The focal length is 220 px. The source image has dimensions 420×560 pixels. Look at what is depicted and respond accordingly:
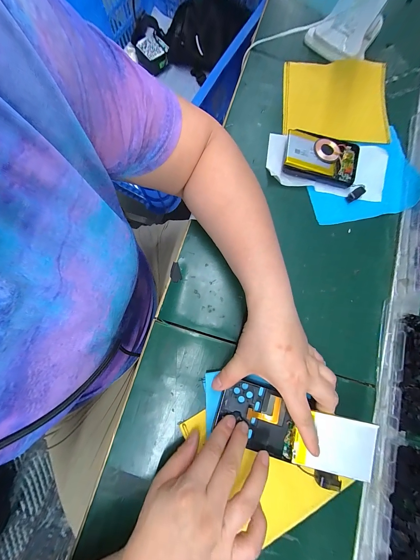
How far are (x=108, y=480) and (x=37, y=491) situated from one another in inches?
18.97

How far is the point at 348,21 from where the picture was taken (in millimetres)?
352

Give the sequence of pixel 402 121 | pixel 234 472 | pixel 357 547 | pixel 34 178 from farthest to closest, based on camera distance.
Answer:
pixel 402 121 → pixel 357 547 → pixel 234 472 → pixel 34 178

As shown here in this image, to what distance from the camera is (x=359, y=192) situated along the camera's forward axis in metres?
0.324

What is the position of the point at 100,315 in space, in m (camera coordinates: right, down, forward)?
(-0.119, 0.038, 0.236)

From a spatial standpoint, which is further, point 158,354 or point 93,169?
point 158,354

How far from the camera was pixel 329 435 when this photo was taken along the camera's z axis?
9.27 inches

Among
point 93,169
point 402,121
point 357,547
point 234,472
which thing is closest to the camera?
point 93,169

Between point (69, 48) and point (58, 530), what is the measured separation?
0.861m

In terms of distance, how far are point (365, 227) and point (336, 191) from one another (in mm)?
70

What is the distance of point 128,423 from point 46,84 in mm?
322

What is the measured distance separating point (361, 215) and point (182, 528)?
1.398ft

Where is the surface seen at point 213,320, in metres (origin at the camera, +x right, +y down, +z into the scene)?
(0.004, 0.054, 0.292)

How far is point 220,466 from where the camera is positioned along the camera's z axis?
217 mm

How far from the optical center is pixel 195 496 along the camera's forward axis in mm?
199

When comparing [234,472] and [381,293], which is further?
[381,293]

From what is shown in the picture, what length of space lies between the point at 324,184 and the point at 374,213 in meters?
0.087

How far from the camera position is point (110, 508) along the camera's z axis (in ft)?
0.820

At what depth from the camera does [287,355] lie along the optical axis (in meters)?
0.212

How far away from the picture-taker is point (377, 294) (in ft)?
0.999

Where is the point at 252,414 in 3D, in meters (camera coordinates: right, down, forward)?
(0.051, 0.161, 0.260)

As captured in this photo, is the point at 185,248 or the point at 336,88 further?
the point at 336,88

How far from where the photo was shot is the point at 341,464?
9.12 inches
